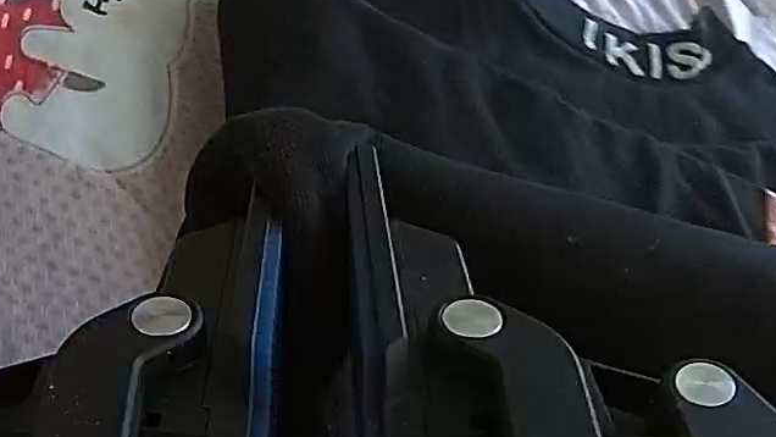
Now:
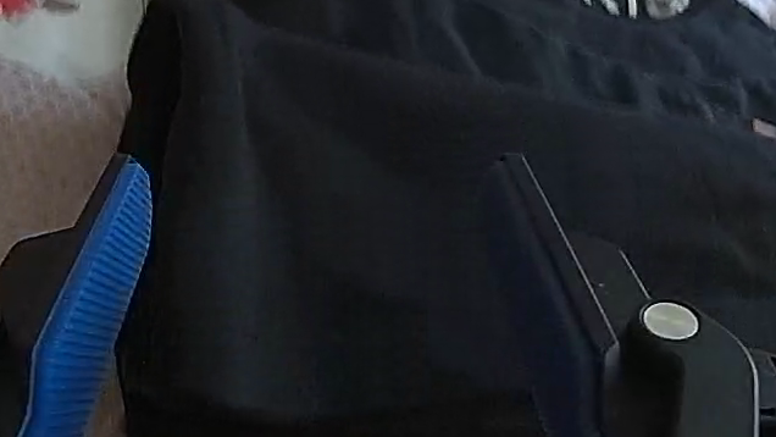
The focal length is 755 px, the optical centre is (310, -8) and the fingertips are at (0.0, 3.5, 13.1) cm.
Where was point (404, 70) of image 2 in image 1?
[449, 167]
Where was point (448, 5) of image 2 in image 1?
[479, 80]
